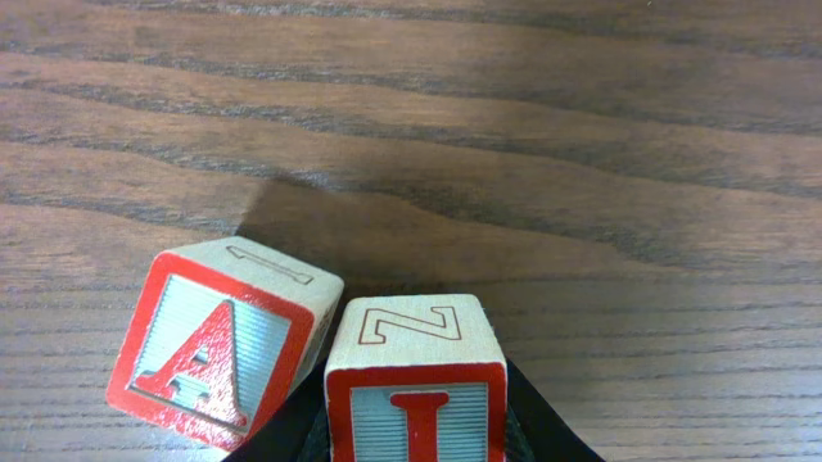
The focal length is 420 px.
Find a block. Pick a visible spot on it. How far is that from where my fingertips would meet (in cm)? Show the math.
Where the fingertips would meet: at (409, 379), depth ≈ 9.5 cm
Block: at (238, 303), depth ≈ 7.5 cm
Forward = object depth − fingertip depth = 7.5 − 9.5 = -2.0 cm
Right of the fingertips ≈ -3.1 cm
Down from the fingertips ≈ -2.1 cm
Distance = √(forward² + right² + down²) = √((-2.0)² + (-3.1)² + (-2.1)²) = 4.2 cm
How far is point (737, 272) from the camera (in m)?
0.101
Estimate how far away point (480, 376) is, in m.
0.069
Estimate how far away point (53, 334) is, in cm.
10.1
